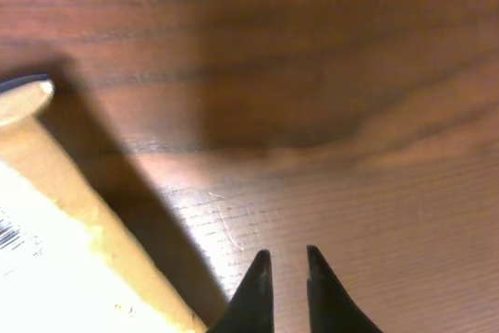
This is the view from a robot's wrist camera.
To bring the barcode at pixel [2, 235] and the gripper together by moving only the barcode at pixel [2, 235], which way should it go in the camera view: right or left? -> Right
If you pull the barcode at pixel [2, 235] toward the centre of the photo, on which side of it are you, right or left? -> Right
